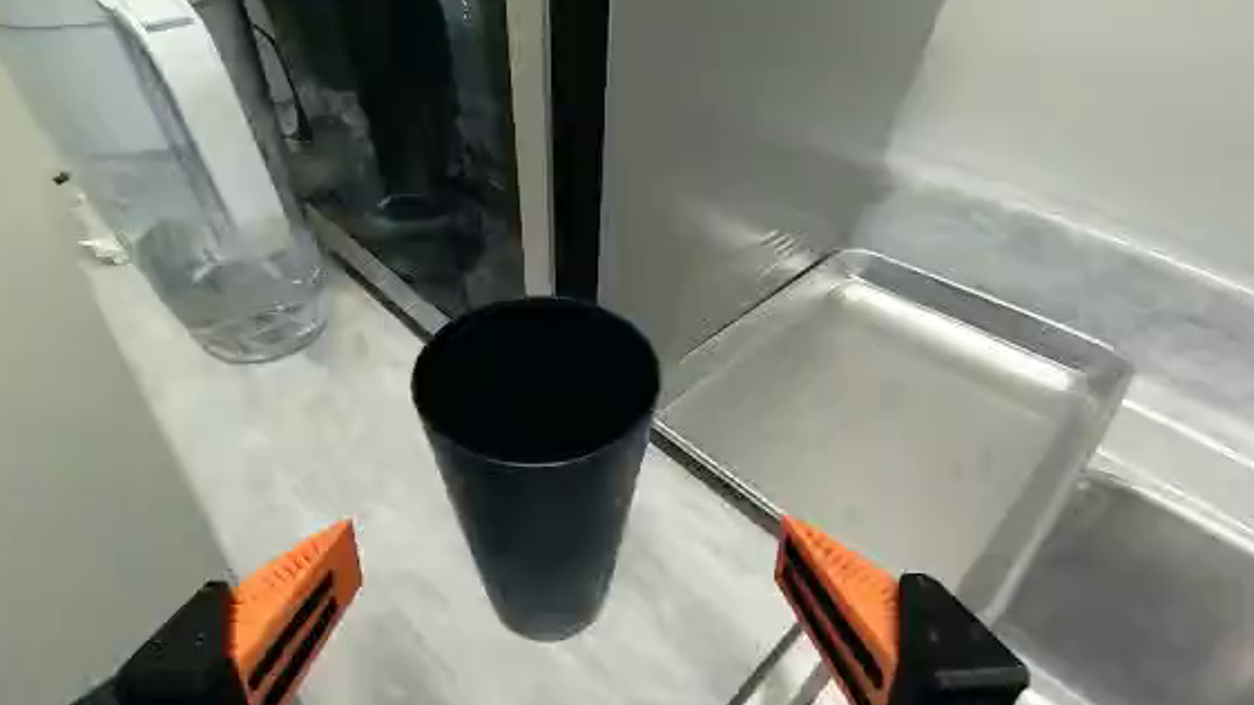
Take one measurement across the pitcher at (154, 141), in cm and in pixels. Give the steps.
Real size ≈ 12.4 cm
Edges: (82, 189), (254, 76)
Apparent size = √((254 - 82)² + (189 - 76)²) = 206 px
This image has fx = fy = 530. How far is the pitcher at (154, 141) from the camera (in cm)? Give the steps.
Depth = focal length · real size / apparent size = 530 · 12.4 / 206 = 31.9 cm
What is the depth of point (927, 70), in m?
0.435
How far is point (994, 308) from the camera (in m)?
0.442
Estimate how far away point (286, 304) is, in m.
0.418
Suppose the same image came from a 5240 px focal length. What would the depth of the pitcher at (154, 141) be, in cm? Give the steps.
Depth = focal length · real size / apparent size = 5240 · 12.4 / 206 = 315.4 cm
